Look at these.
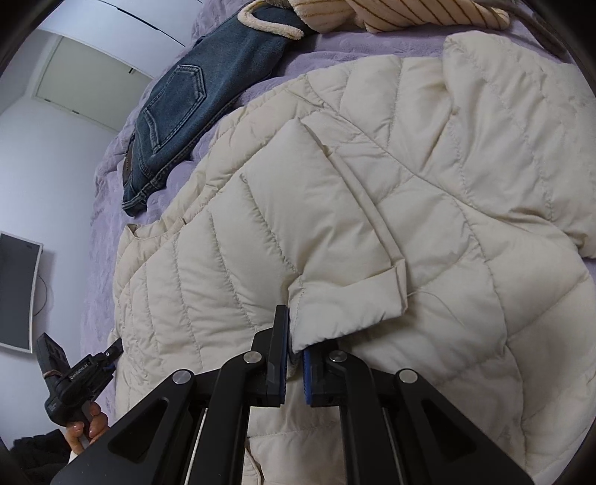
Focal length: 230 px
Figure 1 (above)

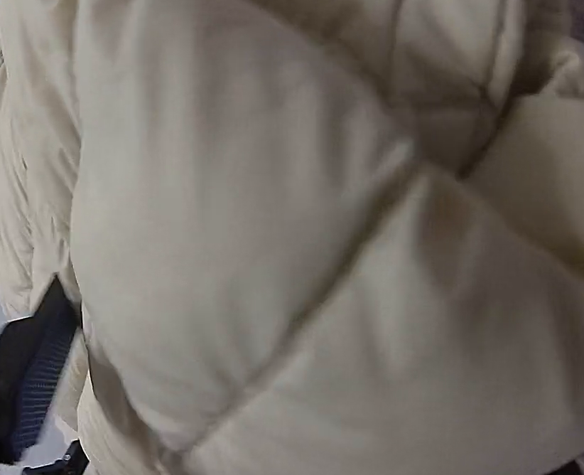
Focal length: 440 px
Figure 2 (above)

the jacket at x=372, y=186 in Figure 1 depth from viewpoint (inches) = 4.2
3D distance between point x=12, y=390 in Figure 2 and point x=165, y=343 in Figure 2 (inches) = 1.4
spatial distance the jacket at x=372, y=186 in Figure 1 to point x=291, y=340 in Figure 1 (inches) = 3.3
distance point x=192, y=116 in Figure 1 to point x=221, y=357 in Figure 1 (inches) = 11.0
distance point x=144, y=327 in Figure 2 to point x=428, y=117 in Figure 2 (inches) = 2.5
